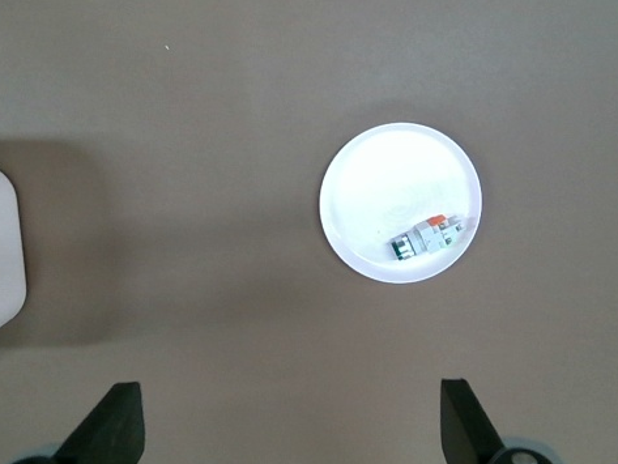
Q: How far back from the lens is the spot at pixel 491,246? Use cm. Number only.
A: 59.2
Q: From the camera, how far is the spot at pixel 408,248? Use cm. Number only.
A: 56.8
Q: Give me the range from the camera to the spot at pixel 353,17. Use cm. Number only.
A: 55.1
